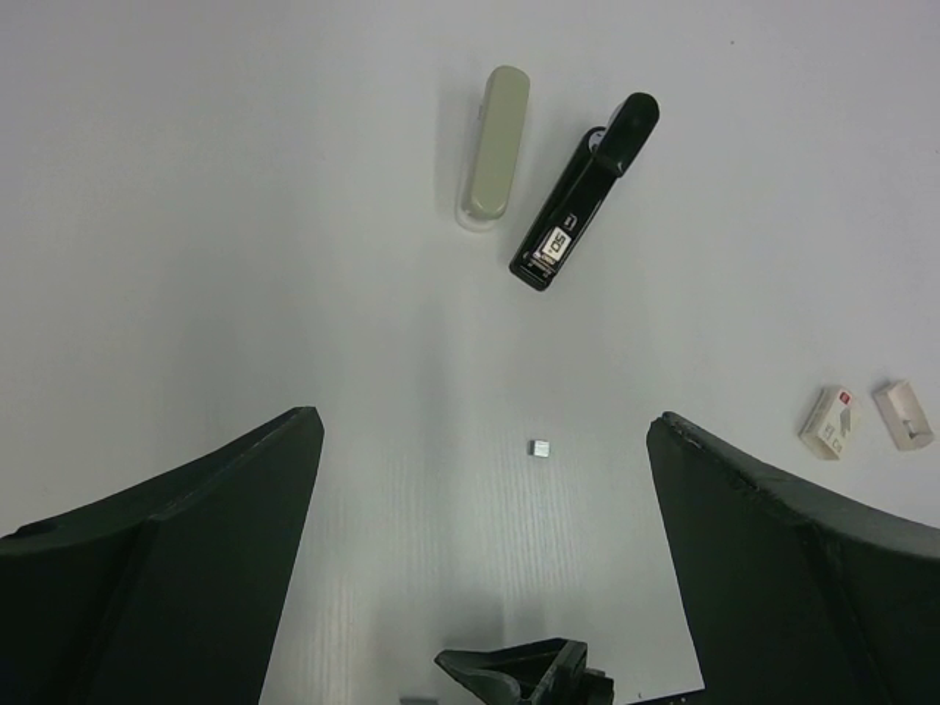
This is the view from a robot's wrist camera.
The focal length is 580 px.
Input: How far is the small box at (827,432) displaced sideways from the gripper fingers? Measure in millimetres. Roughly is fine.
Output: 275 mm to the right.
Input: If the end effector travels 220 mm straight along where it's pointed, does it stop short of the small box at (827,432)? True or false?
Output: False.
